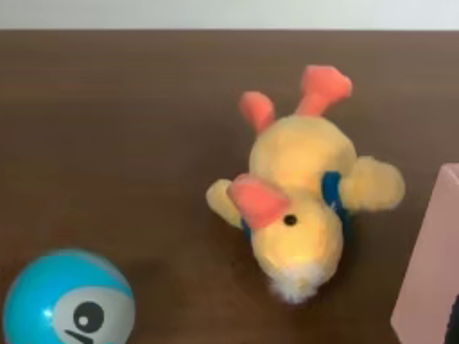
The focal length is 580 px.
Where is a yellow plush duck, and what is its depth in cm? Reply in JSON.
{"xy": [311, 183], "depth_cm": 32.7}
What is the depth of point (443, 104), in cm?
50.2
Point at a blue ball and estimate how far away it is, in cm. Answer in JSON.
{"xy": [69, 310], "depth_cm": 24.0}
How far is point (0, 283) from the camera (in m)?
0.319
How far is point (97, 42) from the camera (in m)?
0.592
